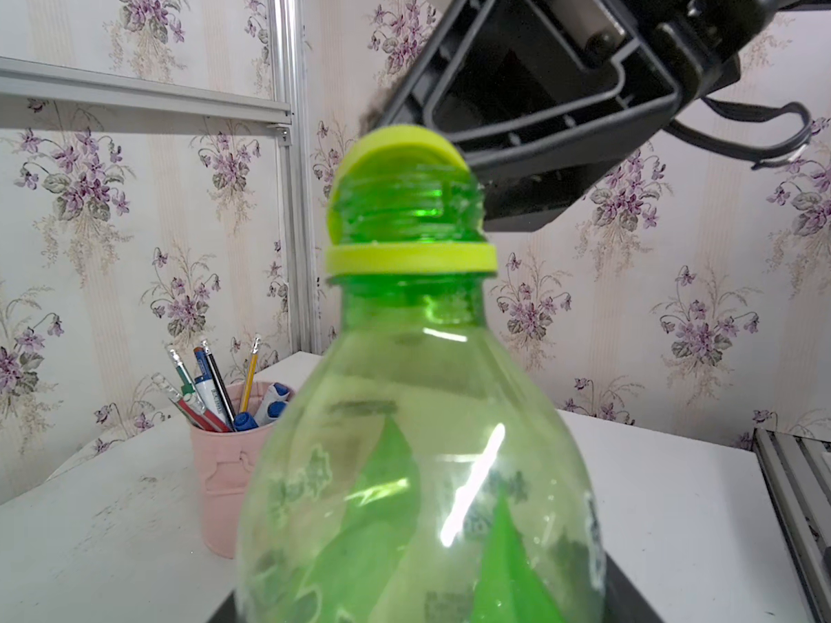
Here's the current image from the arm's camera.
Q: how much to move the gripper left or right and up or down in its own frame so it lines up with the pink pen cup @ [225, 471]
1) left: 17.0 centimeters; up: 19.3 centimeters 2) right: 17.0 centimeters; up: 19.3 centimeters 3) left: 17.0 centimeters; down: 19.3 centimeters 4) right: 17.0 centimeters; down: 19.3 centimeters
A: 3
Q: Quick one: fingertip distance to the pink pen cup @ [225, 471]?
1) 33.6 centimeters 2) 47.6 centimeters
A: 1
